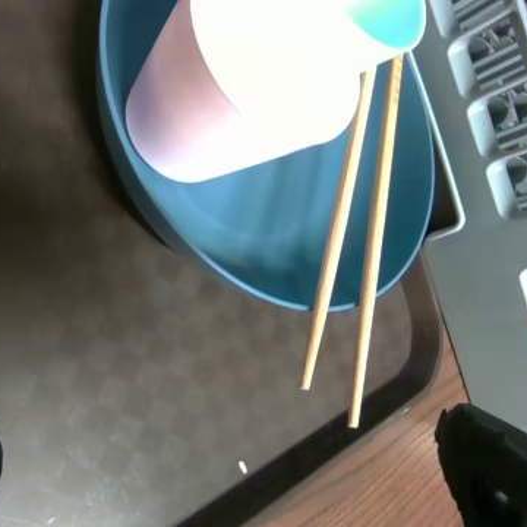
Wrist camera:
- Is the blue plate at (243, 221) sitting left or right of the fingertips?
- right
- How far ahead of the fingertips is the blue plate, measured along the gripper's pointing direction?
- 17 centimeters
